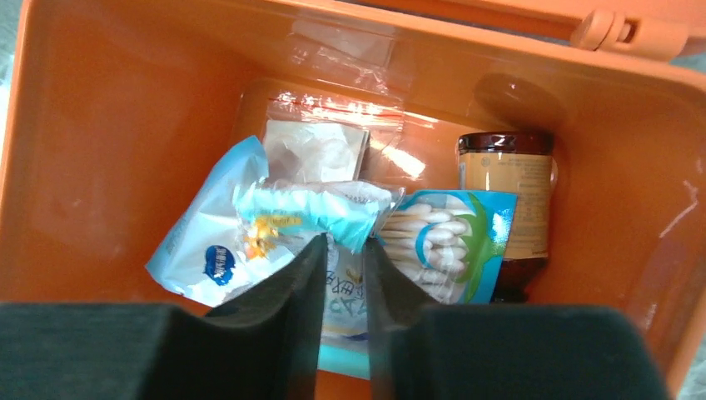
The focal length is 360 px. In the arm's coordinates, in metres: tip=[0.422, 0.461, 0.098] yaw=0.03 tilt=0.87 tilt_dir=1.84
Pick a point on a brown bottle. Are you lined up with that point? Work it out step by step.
Brown bottle: at (504, 157)
Spot straight below the gripper: (345, 243)
Offset right in the picture ≈ 0.064 m
Offset up in the picture ≈ 0.036 m
Picture right, in the arm's axes = (cos(yaw), sin(yaw)) = (cos(0.03), sin(0.03)) = (1.000, 0.030)
Picture up, in the arm's axes = (-sin(yaw), cos(yaw)) = (-0.030, 1.000)
Move = offset right * picture right + offset up * picture up = 0.064 * (1.000, 0.030) + 0.036 * (-0.030, 1.000) = (0.063, 0.038) m
Goal = tip + move = (0.422, 0.461) + (0.063, 0.038) = (0.485, 0.499) m
Distance to move = sqrt(0.063^2 + 0.038^2) = 0.074 m
Lined up (within 0.02 m)? 0.074 >= 0.02, so no
